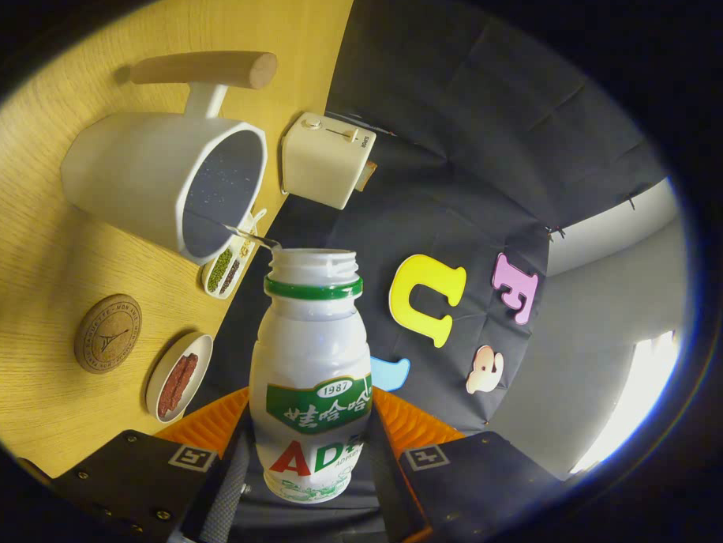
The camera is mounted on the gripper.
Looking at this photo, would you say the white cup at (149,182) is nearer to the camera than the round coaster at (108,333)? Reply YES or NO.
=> YES
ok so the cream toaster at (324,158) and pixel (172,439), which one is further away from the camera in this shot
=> cream toaster at (324,158)
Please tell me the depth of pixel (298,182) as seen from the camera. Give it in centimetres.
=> 53
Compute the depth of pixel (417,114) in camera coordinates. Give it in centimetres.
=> 84
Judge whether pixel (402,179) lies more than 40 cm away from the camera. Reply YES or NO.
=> YES
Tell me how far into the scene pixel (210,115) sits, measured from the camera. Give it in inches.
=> 3
